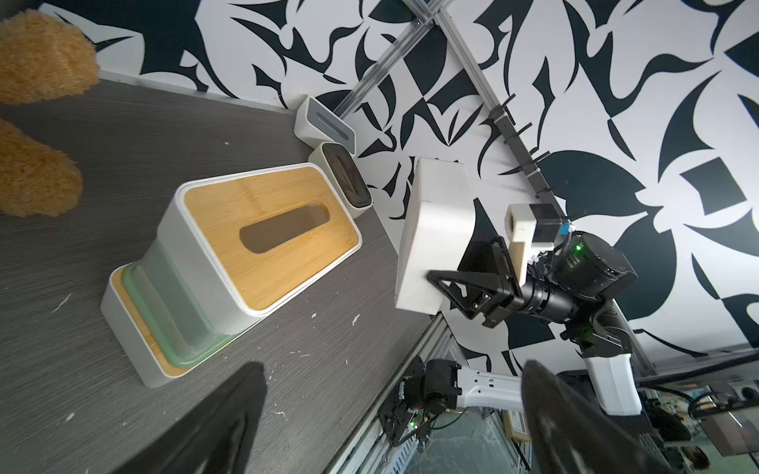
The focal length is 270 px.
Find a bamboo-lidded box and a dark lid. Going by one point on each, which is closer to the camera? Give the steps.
Bamboo-lidded box: at (257, 231), depth ≈ 24.9 cm
Dark lid: at (352, 183), depth ≈ 72.8 cm
Compare the depths: 24.9 < 72.8
Closer: bamboo-lidded box
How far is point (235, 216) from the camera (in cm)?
24.0
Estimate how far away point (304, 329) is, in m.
0.516
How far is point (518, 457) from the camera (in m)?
0.866
